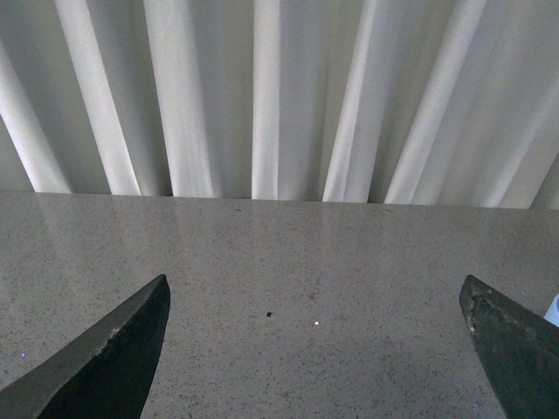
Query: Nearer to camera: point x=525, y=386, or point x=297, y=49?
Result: point x=525, y=386
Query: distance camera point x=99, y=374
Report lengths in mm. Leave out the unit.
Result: 67
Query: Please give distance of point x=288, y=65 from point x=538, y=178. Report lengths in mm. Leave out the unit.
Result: 495
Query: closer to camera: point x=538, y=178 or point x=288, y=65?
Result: point x=288, y=65
